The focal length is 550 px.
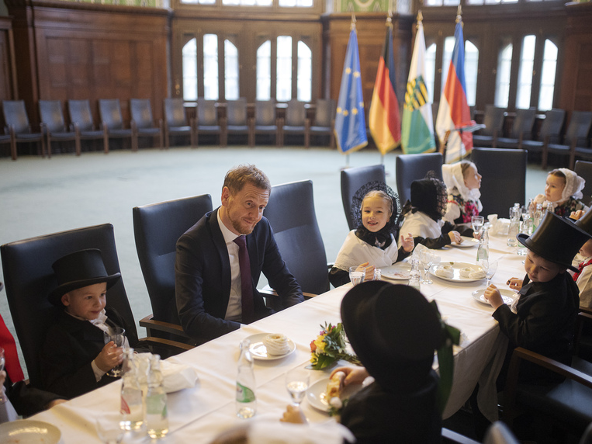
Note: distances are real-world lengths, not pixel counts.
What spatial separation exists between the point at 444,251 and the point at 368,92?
1010cm

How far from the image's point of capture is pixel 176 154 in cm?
1183

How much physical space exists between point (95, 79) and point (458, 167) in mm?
9750

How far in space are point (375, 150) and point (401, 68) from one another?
2.02 m

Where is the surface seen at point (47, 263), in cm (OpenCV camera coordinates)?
(-103, 17, 228)

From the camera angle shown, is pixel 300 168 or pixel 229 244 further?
pixel 300 168

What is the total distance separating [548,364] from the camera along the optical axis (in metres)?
2.21

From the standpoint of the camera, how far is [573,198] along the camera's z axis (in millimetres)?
4174

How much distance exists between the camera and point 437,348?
1368mm

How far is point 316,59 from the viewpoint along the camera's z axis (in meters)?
13.5

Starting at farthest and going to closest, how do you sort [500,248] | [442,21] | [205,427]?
1. [442,21]
2. [500,248]
3. [205,427]

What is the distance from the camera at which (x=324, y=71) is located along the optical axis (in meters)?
13.6

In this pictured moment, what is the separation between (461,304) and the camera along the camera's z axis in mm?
2567

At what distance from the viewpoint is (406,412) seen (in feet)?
4.78

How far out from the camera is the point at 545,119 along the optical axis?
1061 cm

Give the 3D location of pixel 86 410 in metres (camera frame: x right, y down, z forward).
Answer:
(-0.64, 0.58, 1.68)

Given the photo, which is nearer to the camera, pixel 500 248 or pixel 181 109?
pixel 500 248

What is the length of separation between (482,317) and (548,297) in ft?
0.95

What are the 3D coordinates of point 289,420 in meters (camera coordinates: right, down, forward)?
(-0.02, 0.53, 1.46)

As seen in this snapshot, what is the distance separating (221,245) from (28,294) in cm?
87

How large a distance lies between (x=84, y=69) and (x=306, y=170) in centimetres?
545

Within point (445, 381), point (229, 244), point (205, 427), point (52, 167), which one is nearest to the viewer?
point (445, 381)
